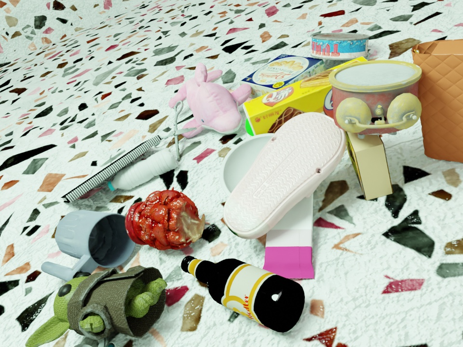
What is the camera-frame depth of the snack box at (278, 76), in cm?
101.1
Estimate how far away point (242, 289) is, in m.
0.53
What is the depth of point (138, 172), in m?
0.85
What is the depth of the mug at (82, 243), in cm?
69.3
